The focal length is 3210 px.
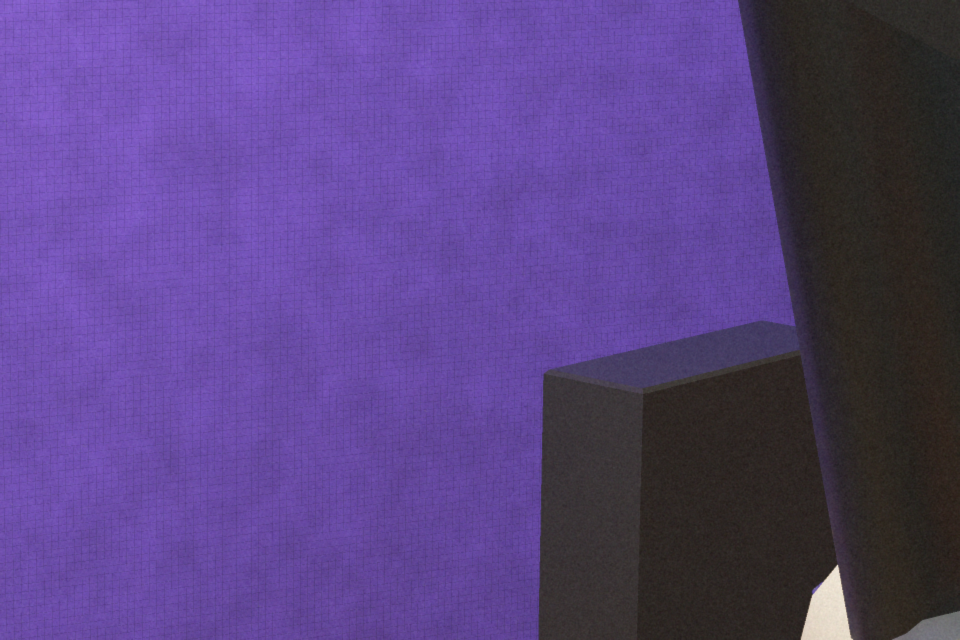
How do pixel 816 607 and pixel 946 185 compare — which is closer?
pixel 946 185

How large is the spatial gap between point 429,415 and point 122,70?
1.780 feet

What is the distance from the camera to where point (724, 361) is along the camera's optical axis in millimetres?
2930

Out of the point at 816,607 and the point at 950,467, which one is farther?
the point at 816,607

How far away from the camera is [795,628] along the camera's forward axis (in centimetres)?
304.0

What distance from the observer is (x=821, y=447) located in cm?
98.1

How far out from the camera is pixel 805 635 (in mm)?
1050

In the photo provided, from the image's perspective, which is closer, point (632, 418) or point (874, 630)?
point (874, 630)

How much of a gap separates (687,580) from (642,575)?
6.8 centimetres

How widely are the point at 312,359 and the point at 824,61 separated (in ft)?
8.535

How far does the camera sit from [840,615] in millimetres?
1020

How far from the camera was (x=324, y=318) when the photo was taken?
3506 millimetres

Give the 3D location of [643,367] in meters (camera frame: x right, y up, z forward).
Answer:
(0.148, -0.043, 2.900)

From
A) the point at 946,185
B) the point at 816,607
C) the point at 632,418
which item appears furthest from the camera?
the point at 632,418

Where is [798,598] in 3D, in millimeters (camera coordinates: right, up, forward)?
(301, -264, 3037)

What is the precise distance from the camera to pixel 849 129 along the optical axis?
92.7 cm

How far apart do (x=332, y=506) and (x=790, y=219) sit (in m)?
2.622

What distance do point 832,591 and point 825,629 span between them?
0.055 ft

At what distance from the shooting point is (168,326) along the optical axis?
3.422 m

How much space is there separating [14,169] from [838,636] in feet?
7.834

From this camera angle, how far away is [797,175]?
37.21 inches

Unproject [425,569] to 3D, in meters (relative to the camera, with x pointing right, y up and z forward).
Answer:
(-0.062, -0.282, 3.623)

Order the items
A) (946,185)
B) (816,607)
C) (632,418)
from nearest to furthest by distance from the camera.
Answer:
(946,185) < (816,607) < (632,418)
